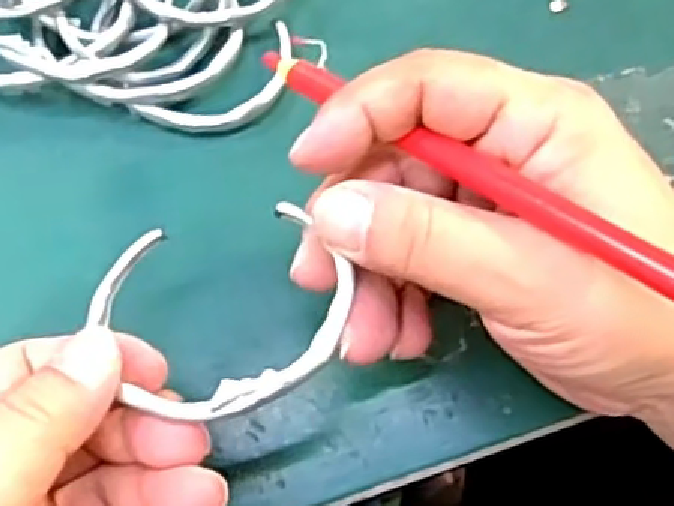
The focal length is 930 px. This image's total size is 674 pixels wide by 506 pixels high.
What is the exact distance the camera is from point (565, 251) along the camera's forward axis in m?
0.211

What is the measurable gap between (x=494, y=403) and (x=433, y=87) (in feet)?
0.326

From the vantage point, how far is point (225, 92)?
29.5 centimetres

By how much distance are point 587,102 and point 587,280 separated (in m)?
0.046

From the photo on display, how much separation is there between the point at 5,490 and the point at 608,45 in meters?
0.224

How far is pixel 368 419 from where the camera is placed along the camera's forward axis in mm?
272

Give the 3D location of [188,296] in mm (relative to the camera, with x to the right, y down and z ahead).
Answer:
(-44, 12, 287)

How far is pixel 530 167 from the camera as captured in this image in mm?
221

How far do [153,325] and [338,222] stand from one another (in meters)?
0.084

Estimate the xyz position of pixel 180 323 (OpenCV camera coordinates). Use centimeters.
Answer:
(-4.6, 2.0, 28.4)

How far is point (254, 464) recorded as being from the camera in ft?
0.889

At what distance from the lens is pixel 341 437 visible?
0.271 meters

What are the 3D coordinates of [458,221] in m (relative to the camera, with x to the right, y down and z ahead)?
(0.029, -0.008, 0.217)

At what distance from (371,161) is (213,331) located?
0.075m

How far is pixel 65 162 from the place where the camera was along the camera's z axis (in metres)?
0.295

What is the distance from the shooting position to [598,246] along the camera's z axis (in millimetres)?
206

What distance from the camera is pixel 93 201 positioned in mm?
293
